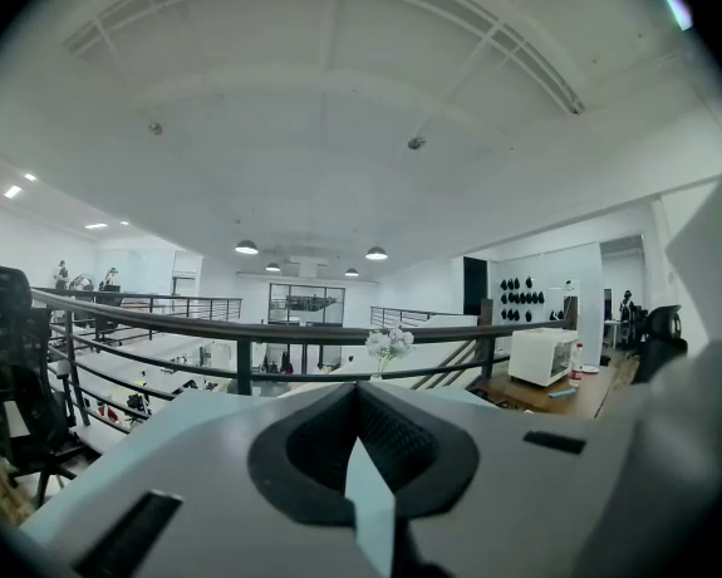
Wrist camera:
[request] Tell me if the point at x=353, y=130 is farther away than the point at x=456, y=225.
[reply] no
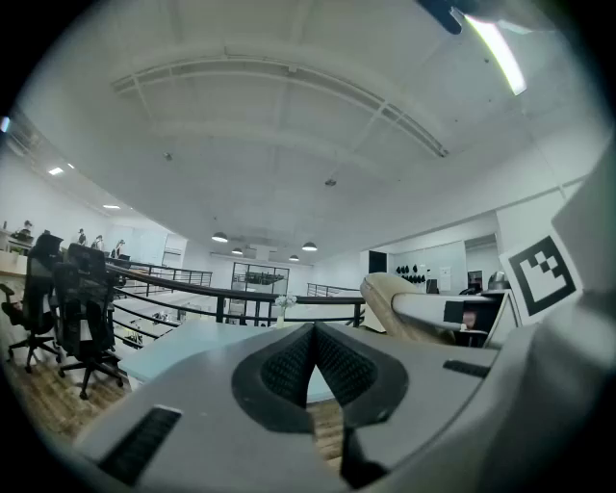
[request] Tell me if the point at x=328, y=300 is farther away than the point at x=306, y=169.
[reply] no
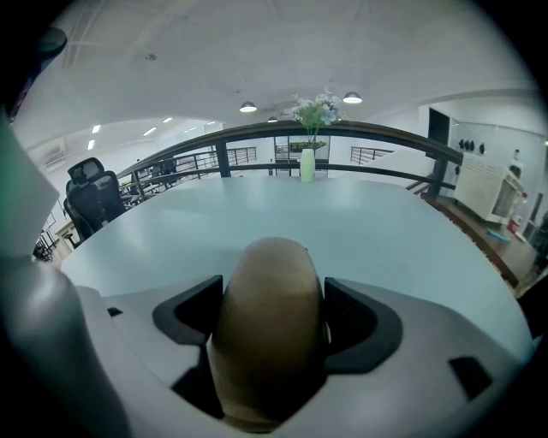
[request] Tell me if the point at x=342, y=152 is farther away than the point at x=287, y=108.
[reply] yes
